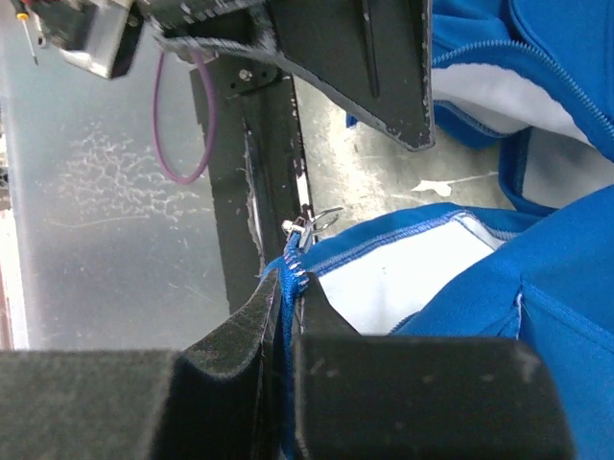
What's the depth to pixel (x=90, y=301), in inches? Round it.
~22 inches
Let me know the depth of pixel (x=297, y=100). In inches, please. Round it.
~17 inches
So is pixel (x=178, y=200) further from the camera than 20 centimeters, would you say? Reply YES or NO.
YES
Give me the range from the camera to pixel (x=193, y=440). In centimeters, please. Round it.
~4 centimeters
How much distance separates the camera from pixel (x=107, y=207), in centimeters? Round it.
~55 centimeters
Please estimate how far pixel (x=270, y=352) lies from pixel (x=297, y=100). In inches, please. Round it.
~15 inches
